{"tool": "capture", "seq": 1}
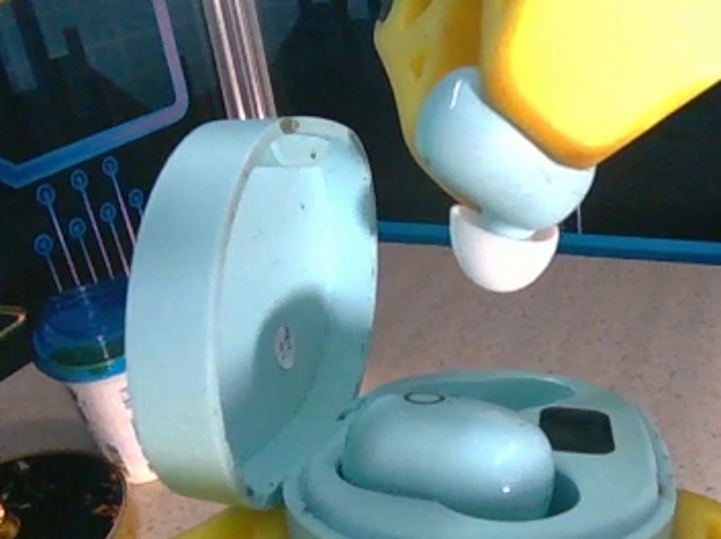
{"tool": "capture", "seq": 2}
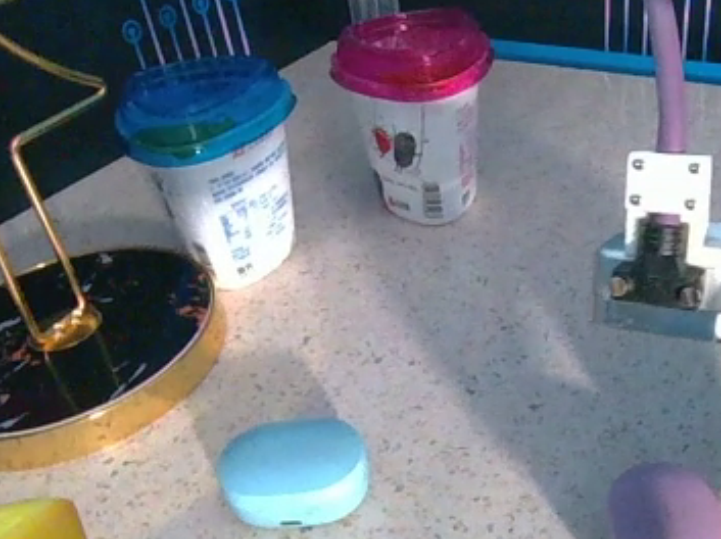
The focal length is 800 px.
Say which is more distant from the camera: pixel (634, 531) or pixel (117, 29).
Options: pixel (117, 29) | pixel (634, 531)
pixel (117, 29)
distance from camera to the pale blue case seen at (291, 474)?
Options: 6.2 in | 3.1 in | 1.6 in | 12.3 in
12.3 in
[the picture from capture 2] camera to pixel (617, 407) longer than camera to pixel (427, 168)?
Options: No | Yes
No
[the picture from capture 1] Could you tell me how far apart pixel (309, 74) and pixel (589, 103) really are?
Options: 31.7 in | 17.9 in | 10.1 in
31.7 in
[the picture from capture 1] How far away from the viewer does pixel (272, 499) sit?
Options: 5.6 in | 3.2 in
3.2 in
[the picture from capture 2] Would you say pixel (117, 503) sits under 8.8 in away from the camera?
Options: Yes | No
No
